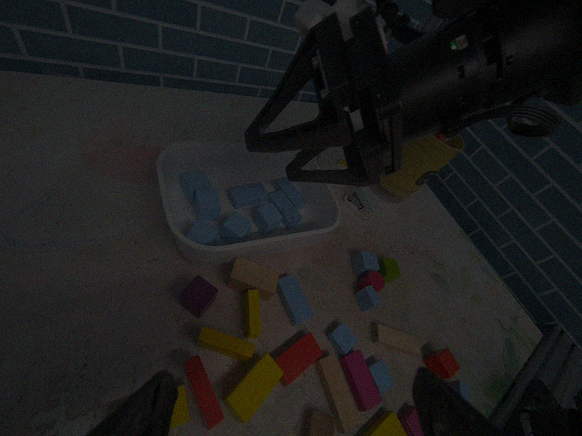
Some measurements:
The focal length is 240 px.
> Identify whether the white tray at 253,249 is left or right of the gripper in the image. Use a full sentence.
To center on the white tray at 253,249, the arm must translate left.
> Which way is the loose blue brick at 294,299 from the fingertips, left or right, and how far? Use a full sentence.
Seen from the wrist camera, the loose blue brick at 294,299 is offset from the fingertips by 0.2 cm right.
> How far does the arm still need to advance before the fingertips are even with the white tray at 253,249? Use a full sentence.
The approach depth from the fingertips to the white tray at 253,249 is about 20.7 cm.
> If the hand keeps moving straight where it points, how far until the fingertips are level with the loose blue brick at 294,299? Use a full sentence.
Moving straight along its axis, the tool tip reaches the level of the loose blue brick at 294,299 after 19.2 cm.
